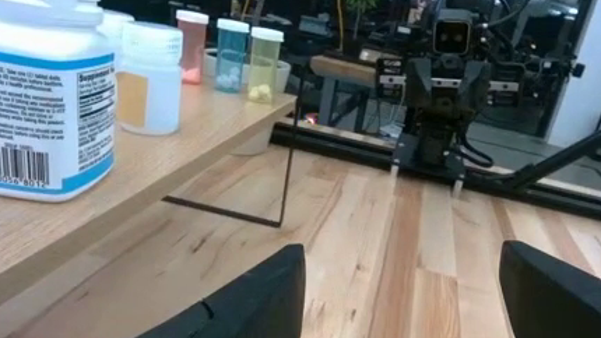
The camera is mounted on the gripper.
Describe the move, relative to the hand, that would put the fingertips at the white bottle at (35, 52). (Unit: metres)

left by 0.121 metres, up by 0.046 metres, forward by 0.061 metres

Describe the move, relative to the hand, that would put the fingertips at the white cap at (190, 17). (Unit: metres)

left by 0.158 metres, up by 0.059 metres, forward by 0.318 metres

